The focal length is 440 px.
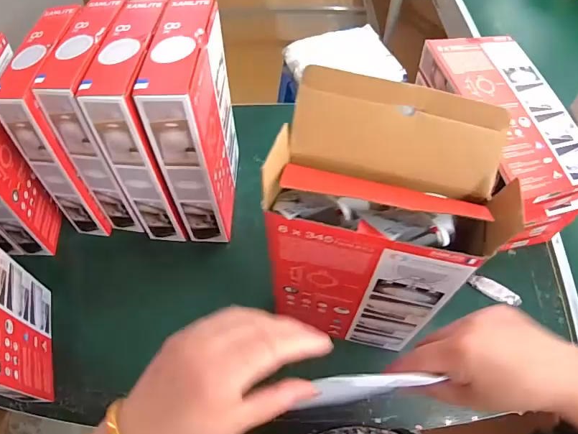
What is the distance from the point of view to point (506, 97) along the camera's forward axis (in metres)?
0.593

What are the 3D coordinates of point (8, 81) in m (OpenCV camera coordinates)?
(-0.338, -0.149, 0.430)

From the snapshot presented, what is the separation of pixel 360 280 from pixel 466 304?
0.997 feet

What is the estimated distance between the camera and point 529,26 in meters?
1.267

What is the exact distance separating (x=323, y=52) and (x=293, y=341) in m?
1.079

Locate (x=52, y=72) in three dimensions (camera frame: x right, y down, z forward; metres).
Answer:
(-0.273, -0.156, 0.432)

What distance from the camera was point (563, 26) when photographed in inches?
47.00

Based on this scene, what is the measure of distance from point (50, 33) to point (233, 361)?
1.556 feet

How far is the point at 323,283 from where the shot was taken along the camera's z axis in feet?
1.476

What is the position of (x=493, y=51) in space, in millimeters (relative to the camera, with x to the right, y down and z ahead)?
(345, -274, 647)

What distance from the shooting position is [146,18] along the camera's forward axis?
0.474 meters

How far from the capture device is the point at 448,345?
0.904ft

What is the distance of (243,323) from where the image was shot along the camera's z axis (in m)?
0.272

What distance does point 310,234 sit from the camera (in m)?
0.363

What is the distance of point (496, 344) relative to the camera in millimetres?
259
